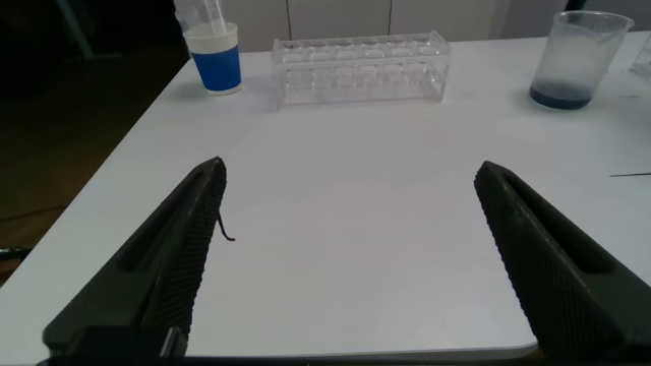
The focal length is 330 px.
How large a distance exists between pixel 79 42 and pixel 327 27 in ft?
9.70

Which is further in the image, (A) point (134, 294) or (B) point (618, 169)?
(B) point (618, 169)

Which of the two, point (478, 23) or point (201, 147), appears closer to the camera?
point (201, 147)

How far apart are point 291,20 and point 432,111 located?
1019 mm

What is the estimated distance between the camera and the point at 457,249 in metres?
0.27

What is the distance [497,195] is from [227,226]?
246mm

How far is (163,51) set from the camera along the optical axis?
3.01m

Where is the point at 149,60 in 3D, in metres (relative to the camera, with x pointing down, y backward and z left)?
(-1.062, -2.851, 1.490)

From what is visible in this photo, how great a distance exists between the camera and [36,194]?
1.57 metres

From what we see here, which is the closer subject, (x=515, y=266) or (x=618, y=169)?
(x=515, y=266)

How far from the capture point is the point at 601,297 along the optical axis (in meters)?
0.07

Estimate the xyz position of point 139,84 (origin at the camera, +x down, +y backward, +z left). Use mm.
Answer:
(-736, -2471, 1360)

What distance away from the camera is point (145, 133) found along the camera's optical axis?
43.8cm

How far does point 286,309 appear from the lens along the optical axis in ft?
0.78

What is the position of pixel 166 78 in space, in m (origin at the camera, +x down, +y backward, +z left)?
(-0.805, -2.547, 1.194)

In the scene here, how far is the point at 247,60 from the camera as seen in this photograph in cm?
62.3

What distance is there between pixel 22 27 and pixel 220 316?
3554 millimetres

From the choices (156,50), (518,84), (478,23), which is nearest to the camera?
(518,84)

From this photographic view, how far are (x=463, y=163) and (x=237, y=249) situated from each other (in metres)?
0.25

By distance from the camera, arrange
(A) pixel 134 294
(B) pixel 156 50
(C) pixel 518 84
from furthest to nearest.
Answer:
(B) pixel 156 50
(C) pixel 518 84
(A) pixel 134 294

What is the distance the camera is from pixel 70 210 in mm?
331

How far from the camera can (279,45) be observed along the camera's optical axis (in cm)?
47.4

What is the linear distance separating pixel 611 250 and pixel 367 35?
49.11 inches
